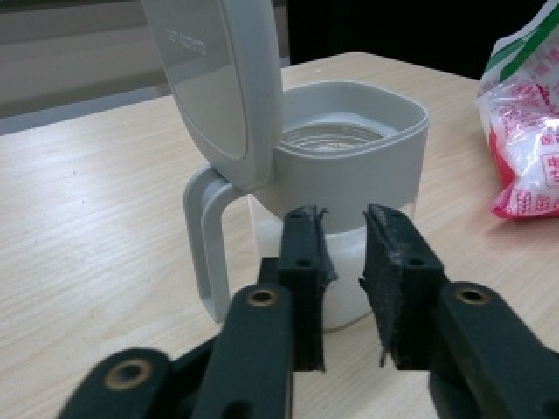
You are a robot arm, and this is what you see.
Question: I want to know how far the jar located at [362, 175] is from pixel [121, 138]. A rough figure will do.
Answer: 0.34 m.

Question: which one is more distant the jar located at [362, 175] or pixel [121, 138]
Answer: Pixel [121, 138].

Question: Is the distance from the camera to pixel [392, 313] greater than the distance to pixel [434, 140]?
Answer: No.

Question: distance from camera to pixel [49, 149]? A rough figure will do.
Answer: 0.40 m.

Question: What distance is pixel [388, 252] from the camera at? A rough figure will do.
Answer: 0.08 m.

